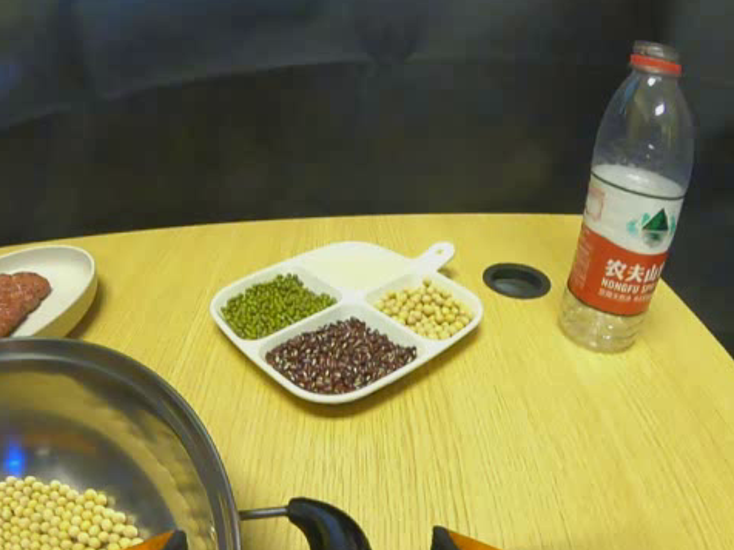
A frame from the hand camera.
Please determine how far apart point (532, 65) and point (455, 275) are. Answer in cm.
Roughly 29.1 centimeters in a straight line.

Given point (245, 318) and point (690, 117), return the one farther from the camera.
Point (245, 318) is the more distant one.

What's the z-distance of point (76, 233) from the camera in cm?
57.0 centimeters, roughly.

